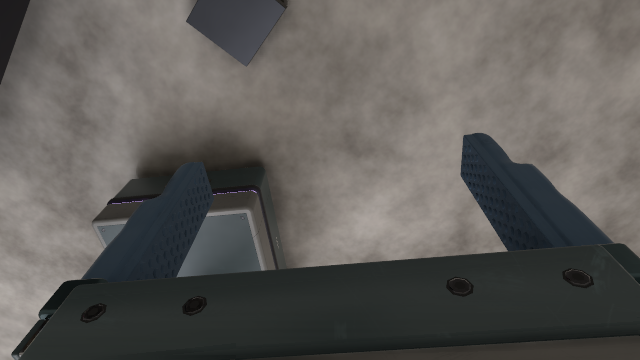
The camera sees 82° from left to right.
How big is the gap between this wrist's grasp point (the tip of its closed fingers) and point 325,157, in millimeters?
1003

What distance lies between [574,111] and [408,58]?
20.38 inches

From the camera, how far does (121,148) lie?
1.160m

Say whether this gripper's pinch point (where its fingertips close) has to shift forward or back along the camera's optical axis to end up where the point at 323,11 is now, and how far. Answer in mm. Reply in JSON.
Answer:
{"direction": "forward", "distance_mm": 794}

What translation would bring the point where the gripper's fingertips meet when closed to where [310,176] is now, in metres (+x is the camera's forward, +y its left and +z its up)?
(1.035, 0.036, 0.006)

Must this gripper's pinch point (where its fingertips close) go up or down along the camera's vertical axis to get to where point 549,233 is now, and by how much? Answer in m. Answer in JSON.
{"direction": "down", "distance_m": 0.019}

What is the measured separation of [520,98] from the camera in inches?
41.79

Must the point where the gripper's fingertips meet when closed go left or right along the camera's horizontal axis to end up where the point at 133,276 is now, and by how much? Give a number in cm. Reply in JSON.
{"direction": "left", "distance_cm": 5.8}

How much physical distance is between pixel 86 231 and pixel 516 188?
1.513 meters

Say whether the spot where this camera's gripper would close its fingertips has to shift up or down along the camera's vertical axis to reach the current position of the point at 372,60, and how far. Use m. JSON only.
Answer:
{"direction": "up", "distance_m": 0.321}

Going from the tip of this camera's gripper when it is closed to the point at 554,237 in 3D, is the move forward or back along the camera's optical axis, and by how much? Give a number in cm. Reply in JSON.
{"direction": "back", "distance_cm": 6.8}

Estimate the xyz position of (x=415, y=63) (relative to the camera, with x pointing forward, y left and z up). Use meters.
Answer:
(1.018, -0.261, 0.319)

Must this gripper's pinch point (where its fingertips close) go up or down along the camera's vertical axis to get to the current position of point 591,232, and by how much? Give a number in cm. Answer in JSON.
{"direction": "down", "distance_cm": 1.8}

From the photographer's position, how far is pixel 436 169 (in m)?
1.179

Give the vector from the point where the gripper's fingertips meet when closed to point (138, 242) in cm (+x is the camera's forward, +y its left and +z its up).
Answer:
(-4.9, 6.1, -2.4)

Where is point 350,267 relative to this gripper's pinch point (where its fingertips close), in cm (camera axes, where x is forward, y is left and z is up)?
(-8.8, -0.1, -2.3)

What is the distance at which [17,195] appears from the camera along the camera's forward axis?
4.112 feet

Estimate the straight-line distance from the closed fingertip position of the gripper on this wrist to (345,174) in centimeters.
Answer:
103.2

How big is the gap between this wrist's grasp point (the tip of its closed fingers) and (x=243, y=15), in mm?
877

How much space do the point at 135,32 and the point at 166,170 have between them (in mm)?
416
